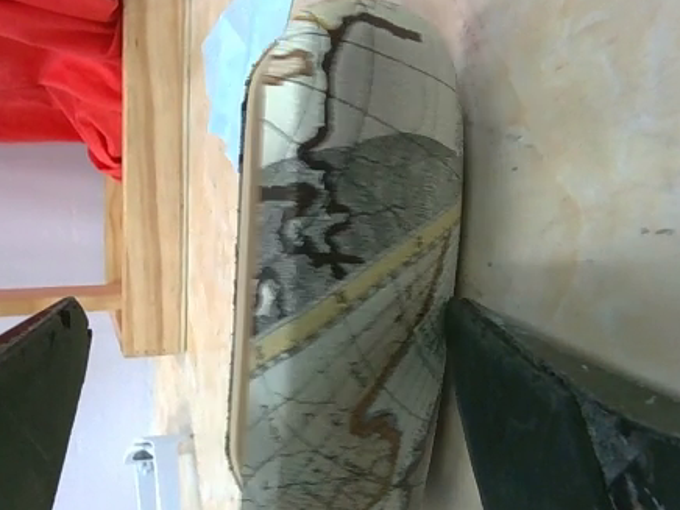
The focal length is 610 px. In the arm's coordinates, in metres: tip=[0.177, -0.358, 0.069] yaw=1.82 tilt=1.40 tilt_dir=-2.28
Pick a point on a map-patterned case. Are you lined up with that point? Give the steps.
Map-patterned case: pixel (354, 127)
Going straight down, the gripper lands at: (461, 310)
Offset right in the image ~ 0.032 m, ignoring height (the point only appears left of the landing spot because of the viewpoint)
Offset up in the image ~ 0.039 m
Image right, in the arm's axes = (cos(yaw), sin(yaw)) = (cos(1.82), sin(1.82)) = (-0.247, 0.969)
Image up, in the arm's axes = (-sin(yaw), cos(yaw)) = (-0.969, -0.247)
Move = offset right * image right + offset up * image up = 0.032 * (-0.247, 0.969) + 0.039 * (-0.969, -0.247) = (-0.046, 0.021) m
Target = tip + move = (0.177, -0.358) + (-0.046, 0.021) = (0.131, -0.337) m
Length of the move = sqrt((-0.046)**2 + 0.021**2) = 0.051 m
Lined up (within 0.02 m)? 0.051 >= 0.02, so no
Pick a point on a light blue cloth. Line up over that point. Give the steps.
Light blue cloth: pixel (253, 21)
Going straight down, the gripper lands at: (461, 310)
Offset right in the image ~ -0.154 m
Offset up in the image ~ 0.142 m
Image right, in the arm's axes = (cos(yaw), sin(yaw)) = (cos(1.82), sin(1.82)) = (-0.247, 0.969)
Image up, in the arm's axes = (-sin(yaw), cos(yaw)) = (-0.969, -0.247)
Move = offset right * image right + offset up * image up = -0.154 * (-0.247, 0.969) + 0.142 * (-0.969, -0.247) = (-0.100, -0.184) m
Target = tip + move = (0.177, -0.358) + (-0.100, -0.184) = (0.077, -0.542) m
Length of the move = sqrt((-0.100)**2 + (-0.184)**2) = 0.209 m
Already lined up (within 0.02 m)? 0.209 >= 0.02, so no
